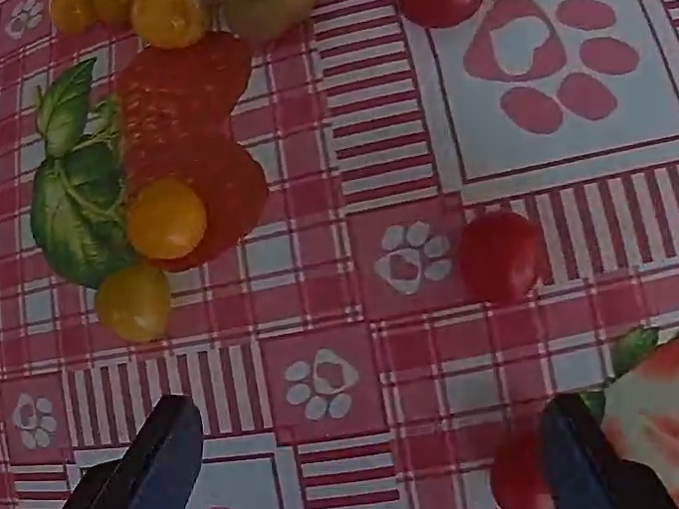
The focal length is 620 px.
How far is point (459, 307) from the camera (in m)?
0.152
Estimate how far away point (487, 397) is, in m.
0.147
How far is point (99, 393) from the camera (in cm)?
16.6
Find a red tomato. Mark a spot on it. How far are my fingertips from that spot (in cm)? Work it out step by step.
Where the fingertips would meet: pixel (373, 419), depth: about 12.9 cm
Red tomato: pixel (499, 256), depth: about 13.8 cm
Ahead = object depth - fingertip depth = 13.8 - 12.9 = 0.9 cm
Right of the fingertips: about 2.9 cm
Down from the fingertips: about -3.5 cm
Straight-line distance = sqrt(ahead^2 + right^2 + down^2) = sqrt(0.9^2 + 2.9^2 + (-3.5)^2) = 4.6 cm
